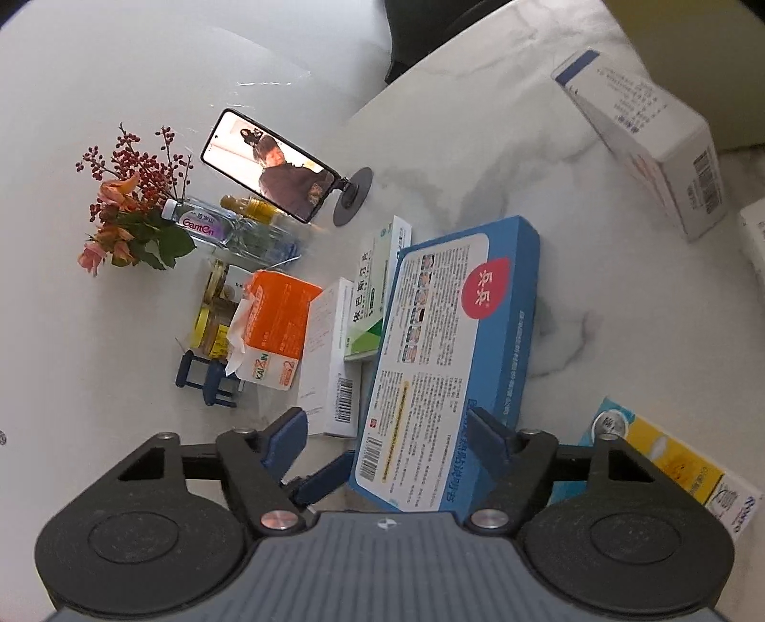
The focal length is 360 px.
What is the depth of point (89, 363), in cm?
48.2
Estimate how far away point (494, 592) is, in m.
0.04
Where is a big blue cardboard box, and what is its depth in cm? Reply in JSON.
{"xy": [463, 294], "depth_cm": 18.1}
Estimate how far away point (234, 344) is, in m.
0.39
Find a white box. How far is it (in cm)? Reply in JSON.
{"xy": [330, 383], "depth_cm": 27.7}
